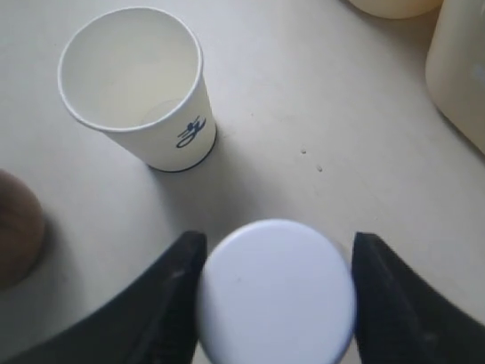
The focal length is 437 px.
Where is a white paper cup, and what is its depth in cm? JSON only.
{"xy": [135, 86], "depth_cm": 28.3}
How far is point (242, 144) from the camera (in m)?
0.295
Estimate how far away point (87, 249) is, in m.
0.269
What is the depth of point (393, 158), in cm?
28.5
